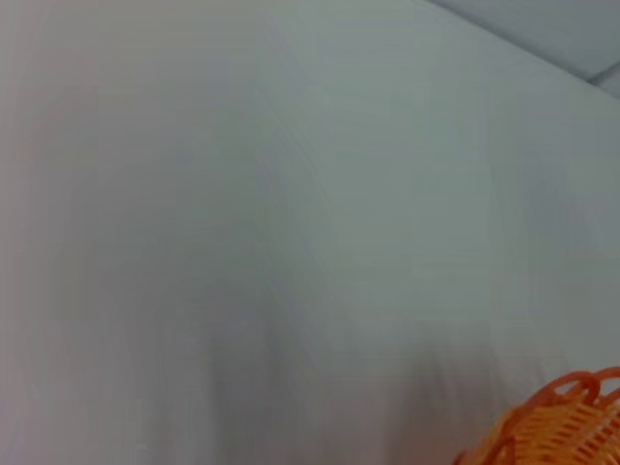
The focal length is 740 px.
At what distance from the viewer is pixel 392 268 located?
0.350 m

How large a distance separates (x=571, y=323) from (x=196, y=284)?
0.229 metres

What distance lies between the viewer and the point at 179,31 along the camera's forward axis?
1.102 feet

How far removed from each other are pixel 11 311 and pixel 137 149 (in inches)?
3.25

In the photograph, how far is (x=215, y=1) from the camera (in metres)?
0.356

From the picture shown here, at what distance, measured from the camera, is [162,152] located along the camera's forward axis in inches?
12.00

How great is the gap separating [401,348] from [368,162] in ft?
0.306

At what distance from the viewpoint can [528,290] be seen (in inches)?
15.91

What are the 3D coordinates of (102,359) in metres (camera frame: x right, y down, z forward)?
(-0.071, 0.044, 0.260)

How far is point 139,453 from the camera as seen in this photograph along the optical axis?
0.837 feet

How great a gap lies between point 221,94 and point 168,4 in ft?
0.158

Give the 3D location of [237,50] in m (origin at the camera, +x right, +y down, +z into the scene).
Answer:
(-0.034, -0.085, 0.350)

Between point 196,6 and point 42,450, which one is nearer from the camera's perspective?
point 42,450

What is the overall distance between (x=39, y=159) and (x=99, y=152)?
0.076 feet

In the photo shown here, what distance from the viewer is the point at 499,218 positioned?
0.415 metres

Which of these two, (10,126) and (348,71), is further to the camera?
(348,71)

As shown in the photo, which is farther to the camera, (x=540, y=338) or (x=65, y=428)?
(x=540, y=338)

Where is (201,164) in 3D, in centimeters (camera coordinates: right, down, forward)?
(-4.5, -2.8, 31.2)

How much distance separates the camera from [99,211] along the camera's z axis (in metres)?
0.281

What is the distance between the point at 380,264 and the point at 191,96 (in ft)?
0.375

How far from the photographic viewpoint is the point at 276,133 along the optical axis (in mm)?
341
